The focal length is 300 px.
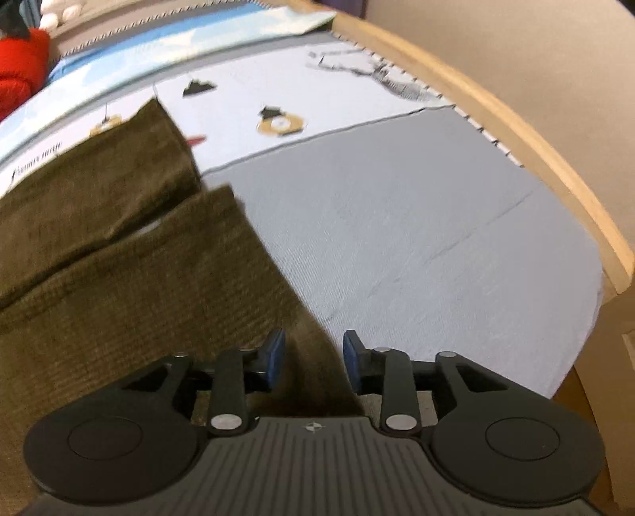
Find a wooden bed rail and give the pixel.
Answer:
(535, 166)

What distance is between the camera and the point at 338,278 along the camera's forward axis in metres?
0.25

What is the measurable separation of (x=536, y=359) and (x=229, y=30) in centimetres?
93.8

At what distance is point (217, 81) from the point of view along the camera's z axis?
434mm

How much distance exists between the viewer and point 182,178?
0.888 ft

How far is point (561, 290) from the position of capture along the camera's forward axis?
263 millimetres

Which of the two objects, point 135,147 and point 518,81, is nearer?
point 135,147

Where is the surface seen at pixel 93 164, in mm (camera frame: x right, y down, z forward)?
(-291, -134, 293)

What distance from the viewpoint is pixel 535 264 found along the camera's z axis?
281mm

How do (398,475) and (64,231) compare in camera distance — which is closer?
(398,475)

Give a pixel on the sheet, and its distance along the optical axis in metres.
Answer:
(417, 237), 0.286 metres

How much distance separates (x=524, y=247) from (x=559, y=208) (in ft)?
0.42

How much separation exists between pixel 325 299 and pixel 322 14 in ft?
2.67

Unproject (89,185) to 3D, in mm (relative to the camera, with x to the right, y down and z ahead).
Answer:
(-276, -100, 275)

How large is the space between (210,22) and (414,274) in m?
0.99

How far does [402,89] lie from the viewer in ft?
1.51

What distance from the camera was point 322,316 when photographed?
0.767ft

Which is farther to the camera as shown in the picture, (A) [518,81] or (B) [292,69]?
(A) [518,81]

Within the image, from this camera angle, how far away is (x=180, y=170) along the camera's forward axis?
0.906ft
